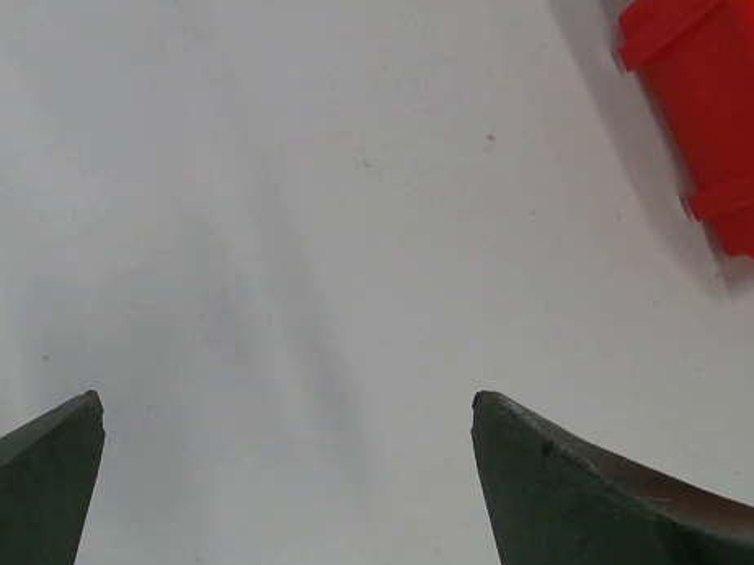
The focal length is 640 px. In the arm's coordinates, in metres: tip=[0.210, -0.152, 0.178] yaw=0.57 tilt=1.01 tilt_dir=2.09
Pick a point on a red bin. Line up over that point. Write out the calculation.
Red bin: at (717, 31)
Spot straight below the gripper: (262, 410)
Error right in the picture ≈ 0.206 m
Error up in the picture ≈ 0.172 m
Picture right, in the arm's axes = (cos(yaw), sin(yaw)) = (cos(0.57), sin(0.57)) = (0.842, 0.540)
Picture up, in the arm's axes = (-sin(yaw), cos(yaw)) = (-0.540, 0.842)
Move = error right × picture right + error up × picture up = 0.206 × (0.842, 0.540) + 0.172 × (-0.540, 0.842) = (0.081, 0.256) m
Target = tip + move = (0.210, -0.152) + (0.081, 0.256) = (0.291, 0.104) m
Length of the move = √(0.081² + 0.256²) = 0.269 m
Lined up before moving (within 0.02 m)? 0.269 ≥ 0.02, so no
